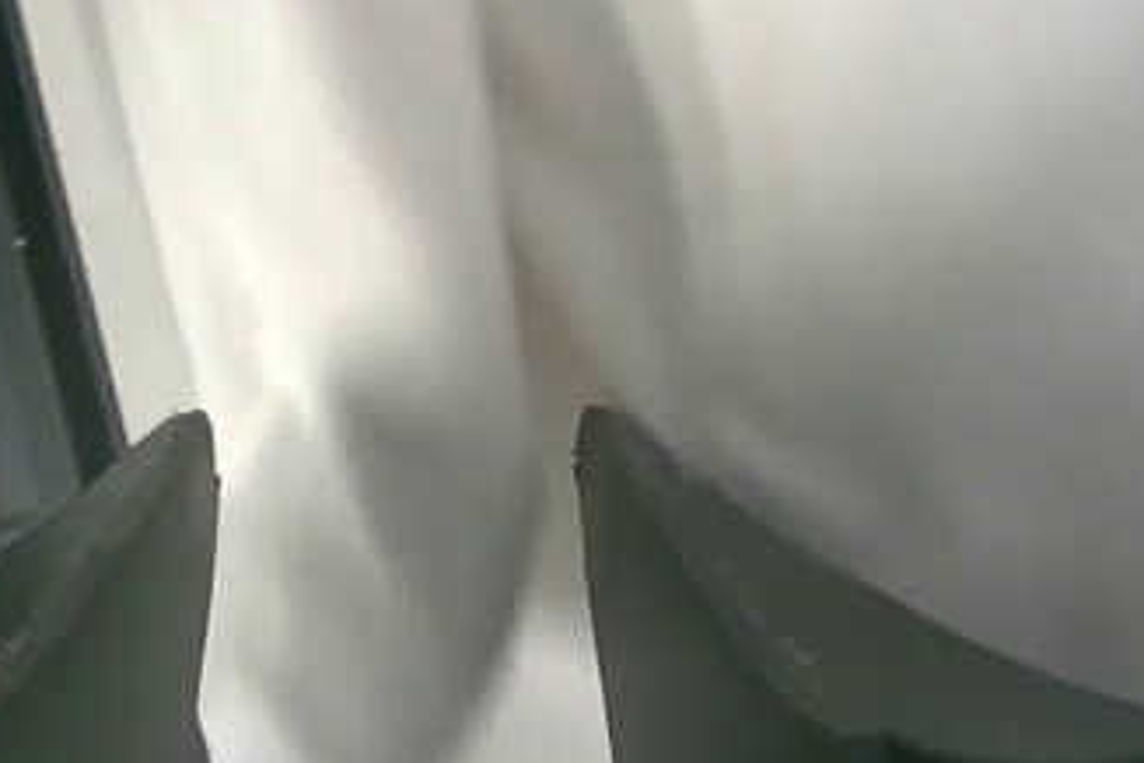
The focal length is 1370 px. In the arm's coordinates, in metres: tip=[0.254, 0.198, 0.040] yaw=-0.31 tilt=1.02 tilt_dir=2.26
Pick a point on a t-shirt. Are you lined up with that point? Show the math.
T-shirt: at (963, 64)
Spot straight below the gripper: (390, 436)
Error right in the image ~ 0.051 m
Error up in the image ~ 0.049 m
Image right, in the arm's axes = (cos(yaw), sin(yaw)) = (cos(-0.31), sin(-0.31)) = (0.952, -0.305)
Image up, in the arm's axes = (-sin(yaw), cos(yaw)) = (0.305, 0.952)
Move = error right * image right + error up * image up = 0.051 * (0.952, -0.305) + 0.049 * (0.305, 0.952) = (0.063, 0.031) m
New position = tip + move = (0.254, 0.198) + (0.063, 0.031) = (0.317, 0.229) m
Length of the move = sqrt(0.063**2 + 0.031**2) = 0.070 m
Lined up (within 0.02 m)? 0.070 >= 0.02, so no
